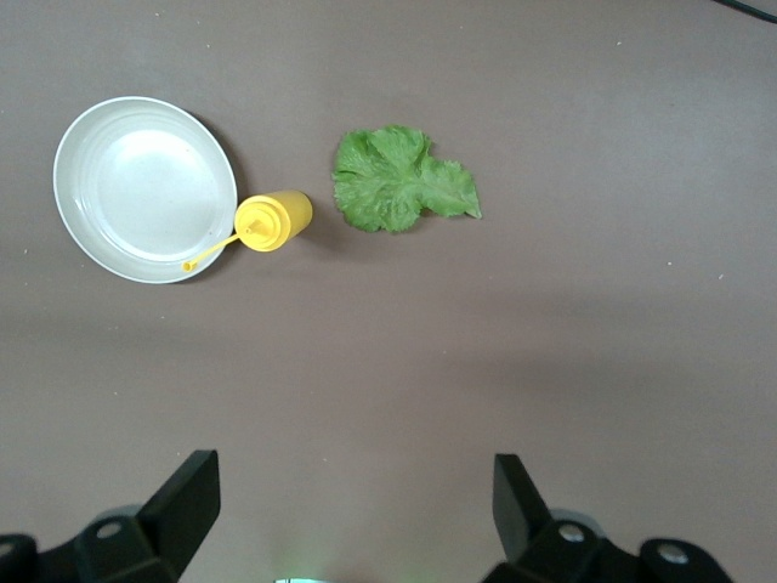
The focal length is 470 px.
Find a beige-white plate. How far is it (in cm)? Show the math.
Position in the image: (143, 188)
Endpoints: (107, 268), (182, 109)
Size in the image = sqrt((182 - 107)^2 + (268 - 109)^2) = 176 px
Actual size ≈ 19.8 cm
Distance = focal length * actual size / size in the image = 470 * 19.8 / 176 = 52.9 cm
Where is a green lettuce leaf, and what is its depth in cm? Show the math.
Position in the image: (401, 184)
Endpoints: (334, 189), (461, 166)
Size in the image = sqrt((461 - 334)^2 + (189 - 166)^2) = 129 px
Actual size ≈ 14.3 cm
Distance = focal length * actual size / size in the image = 470 * 14.3 / 129 = 52.1 cm
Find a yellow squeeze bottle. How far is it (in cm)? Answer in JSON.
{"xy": [273, 221], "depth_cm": 38.8}
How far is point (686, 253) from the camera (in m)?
0.543
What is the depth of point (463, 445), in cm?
60.5
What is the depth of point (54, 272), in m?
0.551
